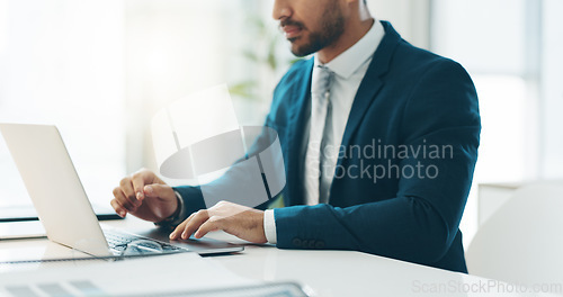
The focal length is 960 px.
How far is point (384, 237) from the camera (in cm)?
185.5
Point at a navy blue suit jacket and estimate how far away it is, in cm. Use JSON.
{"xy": [383, 123], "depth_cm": 211.5}
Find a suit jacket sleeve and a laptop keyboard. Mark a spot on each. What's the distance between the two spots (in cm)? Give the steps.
Suit jacket sleeve: pixel (414, 197), depth ≈ 189.5 cm
Laptop keyboard: pixel (136, 243), depth ≈ 175.0 cm
Difference in the image plane ≈ 53.1 cm
Depth difference = 189.5 − 175.0 = 14.5 cm
Total distance = √(difference in the image plane² + depth difference²) = √(53.1² + 14.5²) = 55.0 cm
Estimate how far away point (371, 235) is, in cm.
183.9
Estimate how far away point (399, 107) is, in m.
2.08
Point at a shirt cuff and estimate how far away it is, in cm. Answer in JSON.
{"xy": [269, 226], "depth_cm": 182.3}
